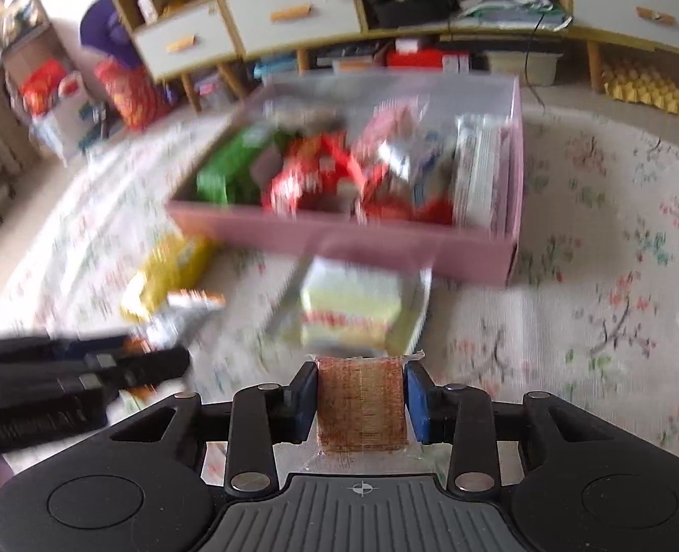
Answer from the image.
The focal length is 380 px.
Need the closer of point <563, 19> and point <284, 318> to the camera.
Point <284, 318>

Let me check the distance from point <244, 35> to point <407, 27>.
0.469 m

How far is point <244, 35> from me, looking through this camera?
0.936 m

Give the 3D distance separating point <653, 158> and point <531, 197>.
0.148 m

depth of point <407, 27>
0.822 m

